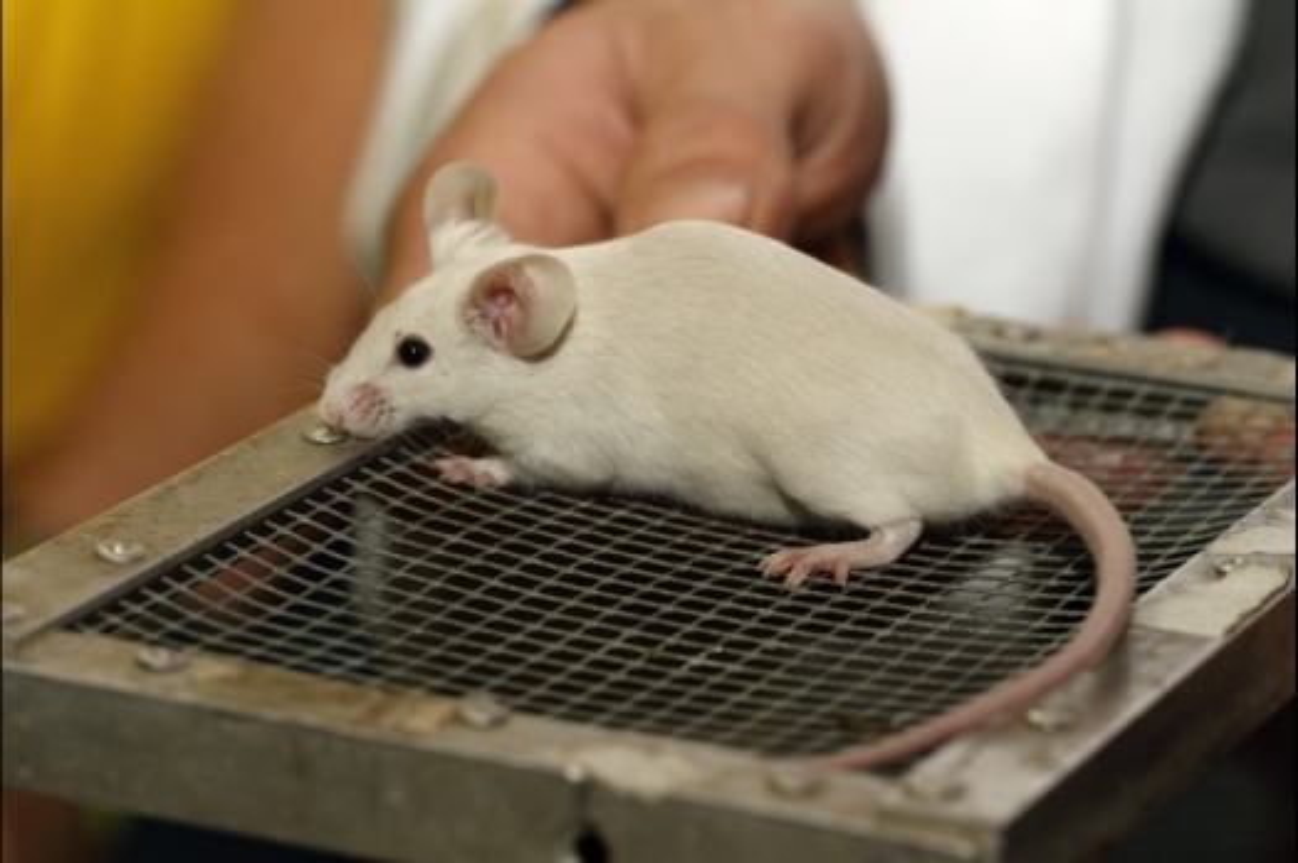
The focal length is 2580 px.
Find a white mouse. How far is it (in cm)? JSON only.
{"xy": [720, 401], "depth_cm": 30.0}
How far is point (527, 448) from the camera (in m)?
0.32
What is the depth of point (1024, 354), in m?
0.36
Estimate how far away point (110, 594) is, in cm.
26.6
